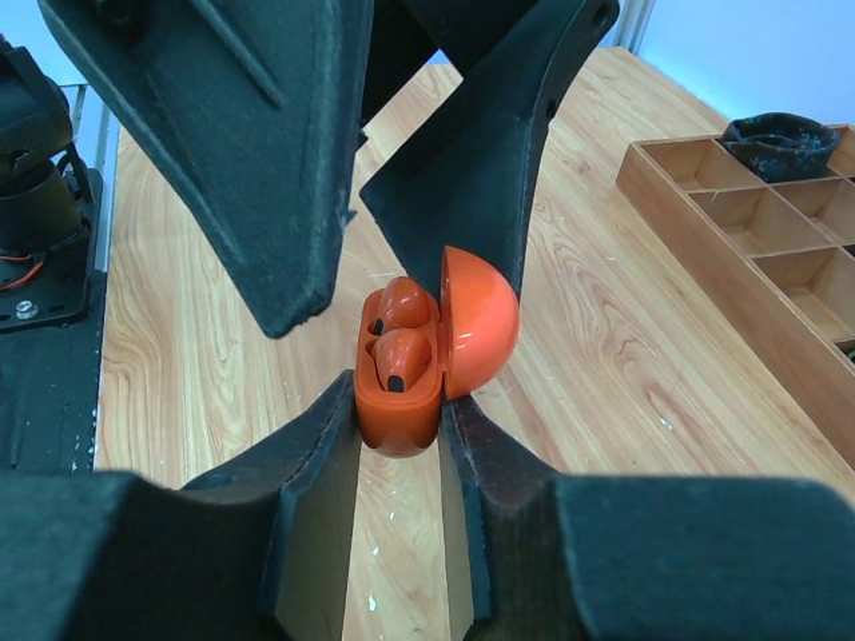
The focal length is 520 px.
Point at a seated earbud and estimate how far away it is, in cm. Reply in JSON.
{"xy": [402, 350], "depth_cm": 11.7}
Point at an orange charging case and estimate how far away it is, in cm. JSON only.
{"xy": [470, 330], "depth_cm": 11.0}
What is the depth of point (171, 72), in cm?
9.7
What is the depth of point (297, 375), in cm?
35.8
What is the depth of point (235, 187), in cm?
8.6
